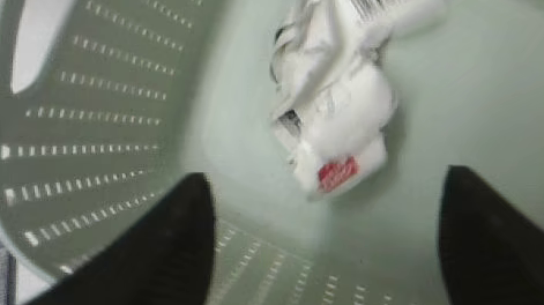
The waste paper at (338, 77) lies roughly 9.9cm from the fingertips.
